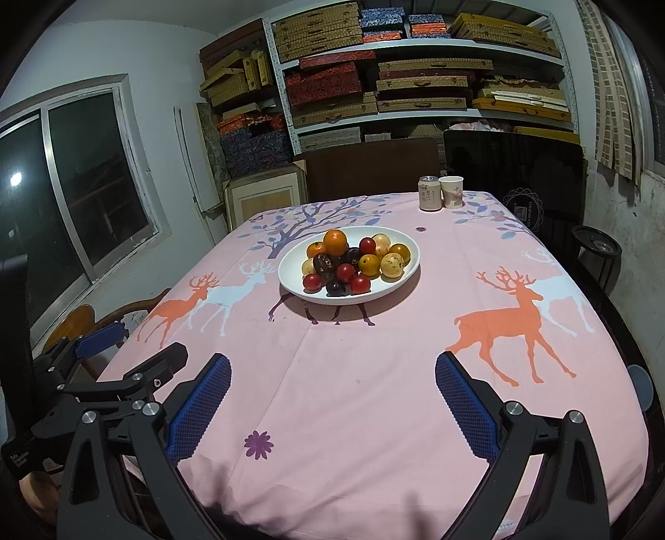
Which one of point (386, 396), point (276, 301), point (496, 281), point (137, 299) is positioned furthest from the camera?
point (137, 299)

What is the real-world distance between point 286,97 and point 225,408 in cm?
168.5

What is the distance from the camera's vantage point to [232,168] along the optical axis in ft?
5.67

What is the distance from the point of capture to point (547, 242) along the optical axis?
3.911ft

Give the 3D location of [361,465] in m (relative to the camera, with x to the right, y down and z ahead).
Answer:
(0.026, 0.170, 0.195)

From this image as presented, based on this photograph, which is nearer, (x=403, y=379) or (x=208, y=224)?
(x=403, y=379)

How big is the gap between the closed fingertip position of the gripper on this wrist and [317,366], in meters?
0.20

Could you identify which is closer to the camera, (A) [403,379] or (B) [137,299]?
(A) [403,379]

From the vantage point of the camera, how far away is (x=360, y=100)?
3.973 ft

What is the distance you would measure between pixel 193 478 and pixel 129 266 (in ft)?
4.55

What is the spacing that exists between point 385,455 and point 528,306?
292 mm

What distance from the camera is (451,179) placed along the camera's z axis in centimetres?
63.4

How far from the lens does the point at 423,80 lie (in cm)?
103.5

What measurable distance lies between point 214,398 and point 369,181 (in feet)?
5.07

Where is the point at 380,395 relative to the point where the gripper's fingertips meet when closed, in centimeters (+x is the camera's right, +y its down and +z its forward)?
(4.9, 8.6, 13.0)

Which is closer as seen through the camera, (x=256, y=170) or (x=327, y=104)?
(x=327, y=104)

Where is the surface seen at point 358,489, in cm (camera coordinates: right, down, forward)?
(2.1, 18.4, 17.4)

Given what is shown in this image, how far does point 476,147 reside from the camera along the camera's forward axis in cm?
110.5

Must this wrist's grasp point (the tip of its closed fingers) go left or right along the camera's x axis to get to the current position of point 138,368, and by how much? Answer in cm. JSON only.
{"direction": "left", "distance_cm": 11.7}

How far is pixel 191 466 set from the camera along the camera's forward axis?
0.649 feet

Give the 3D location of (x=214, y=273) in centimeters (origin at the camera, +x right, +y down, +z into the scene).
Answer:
(-28.8, -2.3, 56.8)

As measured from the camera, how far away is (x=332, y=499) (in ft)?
0.55

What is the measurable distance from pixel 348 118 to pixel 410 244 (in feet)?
4.10

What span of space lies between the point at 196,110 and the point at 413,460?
2.10 metres

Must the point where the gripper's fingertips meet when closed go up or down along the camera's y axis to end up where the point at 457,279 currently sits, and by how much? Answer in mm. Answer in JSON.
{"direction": "up", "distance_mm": 43}

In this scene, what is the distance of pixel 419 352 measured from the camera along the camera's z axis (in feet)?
0.97

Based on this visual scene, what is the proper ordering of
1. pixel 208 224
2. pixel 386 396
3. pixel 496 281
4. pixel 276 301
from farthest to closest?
pixel 208 224 → pixel 276 301 → pixel 496 281 → pixel 386 396
